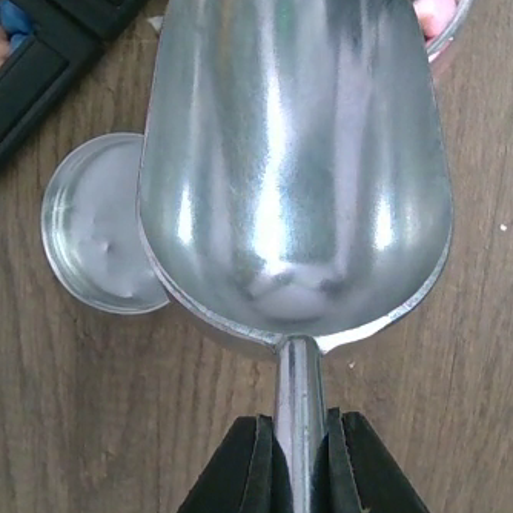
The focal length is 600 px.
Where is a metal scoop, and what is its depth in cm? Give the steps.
Position in the image: (297, 194)
Opposite edges: (158, 275), (436, 275)
Size in pixels = 436 − 158 = 278 px
True size ≈ 4.7 cm
Distance = focal length × true size ÷ size in pixels = 600 × 4.7 ÷ 278 = 10.1 cm
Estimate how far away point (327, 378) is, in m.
0.286
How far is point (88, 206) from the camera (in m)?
0.301
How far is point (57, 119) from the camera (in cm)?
30.4
